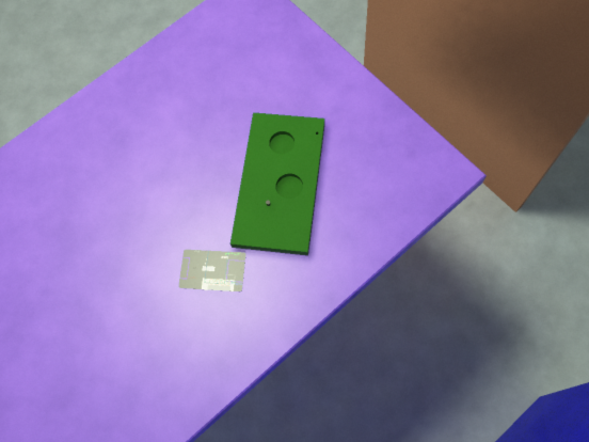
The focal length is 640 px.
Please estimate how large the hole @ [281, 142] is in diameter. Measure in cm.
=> roughly 3.6 cm
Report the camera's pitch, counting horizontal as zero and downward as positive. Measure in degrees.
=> roughly 70 degrees
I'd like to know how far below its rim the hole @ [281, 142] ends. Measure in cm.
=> roughly 1.0 cm
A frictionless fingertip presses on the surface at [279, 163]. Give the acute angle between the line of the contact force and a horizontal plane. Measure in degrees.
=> roughly 90 degrees
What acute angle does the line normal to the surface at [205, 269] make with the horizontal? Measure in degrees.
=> roughly 90 degrees
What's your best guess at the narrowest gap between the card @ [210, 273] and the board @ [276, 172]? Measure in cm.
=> roughly 0.5 cm
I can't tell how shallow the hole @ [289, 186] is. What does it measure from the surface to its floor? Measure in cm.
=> roughly 1.0 cm
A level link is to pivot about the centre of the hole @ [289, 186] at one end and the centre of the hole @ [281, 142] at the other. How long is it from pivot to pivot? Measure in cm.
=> roughly 6.8 cm
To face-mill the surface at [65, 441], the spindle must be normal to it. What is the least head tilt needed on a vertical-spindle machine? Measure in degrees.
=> roughly 0 degrees
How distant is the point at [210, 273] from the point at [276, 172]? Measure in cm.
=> roughly 16.6 cm
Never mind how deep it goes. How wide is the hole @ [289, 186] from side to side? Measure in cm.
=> roughly 3.8 cm
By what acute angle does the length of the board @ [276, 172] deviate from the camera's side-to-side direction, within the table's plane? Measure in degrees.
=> roughly 83 degrees
